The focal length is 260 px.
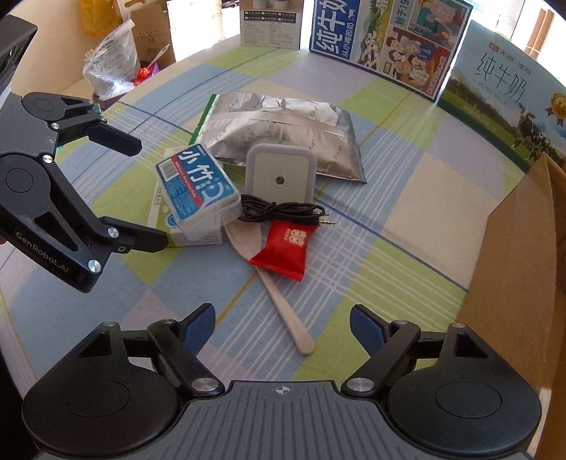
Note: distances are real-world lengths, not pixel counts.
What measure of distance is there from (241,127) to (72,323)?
0.255 metres

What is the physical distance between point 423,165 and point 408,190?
59mm

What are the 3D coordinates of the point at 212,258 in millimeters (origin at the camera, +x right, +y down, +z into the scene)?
(-57, 12, 229)

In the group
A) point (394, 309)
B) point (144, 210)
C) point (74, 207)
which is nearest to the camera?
point (74, 207)

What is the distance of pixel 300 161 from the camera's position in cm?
22.4

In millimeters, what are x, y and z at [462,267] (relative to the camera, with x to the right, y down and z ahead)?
(195, 24, 231)

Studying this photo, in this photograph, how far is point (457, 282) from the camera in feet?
0.733

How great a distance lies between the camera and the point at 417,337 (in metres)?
0.078

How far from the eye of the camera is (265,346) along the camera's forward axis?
19.7cm

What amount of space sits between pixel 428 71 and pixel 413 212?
0.297 metres

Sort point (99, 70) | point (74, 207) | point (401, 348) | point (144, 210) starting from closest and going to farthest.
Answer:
point (401, 348)
point (74, 207)
point (144, 210)
point (99, 70)

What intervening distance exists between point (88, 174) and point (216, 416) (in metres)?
0.356

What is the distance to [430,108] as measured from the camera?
362 millimetres

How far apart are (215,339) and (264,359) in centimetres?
4.2

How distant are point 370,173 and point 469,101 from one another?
280 mm

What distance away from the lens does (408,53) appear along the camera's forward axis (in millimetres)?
326

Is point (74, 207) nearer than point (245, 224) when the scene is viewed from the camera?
Yes

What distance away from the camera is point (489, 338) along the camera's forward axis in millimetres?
131

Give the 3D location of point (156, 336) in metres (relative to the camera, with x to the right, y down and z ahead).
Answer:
(-0.040, 0.030, 0.077)

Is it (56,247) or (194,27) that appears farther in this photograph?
(194,27)

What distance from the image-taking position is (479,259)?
0.753ft

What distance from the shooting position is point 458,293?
0.218m

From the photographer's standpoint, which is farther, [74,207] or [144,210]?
[144,210]
